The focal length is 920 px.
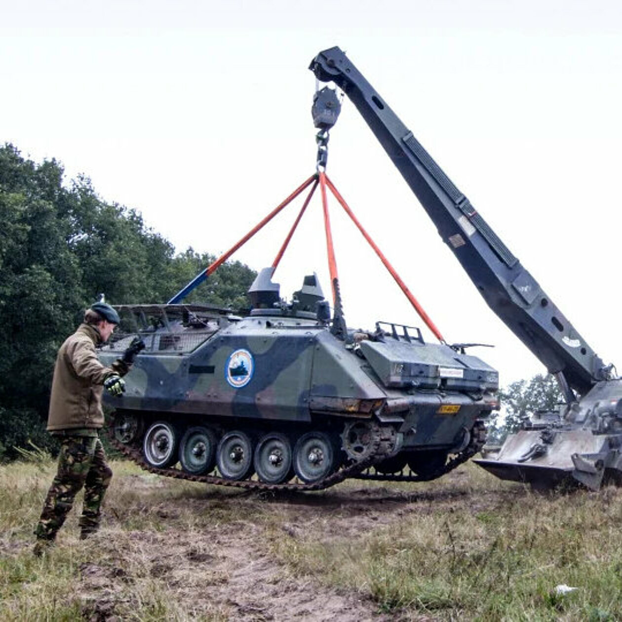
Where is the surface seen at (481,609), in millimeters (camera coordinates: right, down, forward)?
(869, 1525, 4707)

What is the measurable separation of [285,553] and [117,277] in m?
24.6

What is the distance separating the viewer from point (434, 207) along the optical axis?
12164 mm

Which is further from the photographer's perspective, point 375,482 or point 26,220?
point 26,220

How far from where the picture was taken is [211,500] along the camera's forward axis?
420 inches

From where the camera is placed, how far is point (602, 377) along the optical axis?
12242 millimetres

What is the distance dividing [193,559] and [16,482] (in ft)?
14.8

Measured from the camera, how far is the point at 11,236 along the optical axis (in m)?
25.5

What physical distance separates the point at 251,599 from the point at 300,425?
17.8 feet

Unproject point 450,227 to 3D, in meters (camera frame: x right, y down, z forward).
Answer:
(1.83, -1.10, 12.08)

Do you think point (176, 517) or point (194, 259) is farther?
point (194, 259)

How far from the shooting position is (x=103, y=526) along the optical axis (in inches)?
300

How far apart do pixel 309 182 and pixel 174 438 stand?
12.2 ft

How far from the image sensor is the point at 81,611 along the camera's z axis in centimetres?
500

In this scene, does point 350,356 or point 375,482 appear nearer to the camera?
point 350,356

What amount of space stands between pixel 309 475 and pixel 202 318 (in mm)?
2767

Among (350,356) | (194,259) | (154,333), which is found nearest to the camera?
(350,356)

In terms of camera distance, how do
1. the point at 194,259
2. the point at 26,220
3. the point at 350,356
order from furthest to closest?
the point at 194,259
the point at 26,220
the point at 350,356

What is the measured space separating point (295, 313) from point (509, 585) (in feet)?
23.3

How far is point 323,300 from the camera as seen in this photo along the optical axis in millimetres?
12234

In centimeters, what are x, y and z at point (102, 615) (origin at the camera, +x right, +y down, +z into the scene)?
(-112, 164, 495)

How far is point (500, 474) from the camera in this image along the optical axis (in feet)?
36.2

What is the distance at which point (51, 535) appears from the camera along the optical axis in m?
6.69
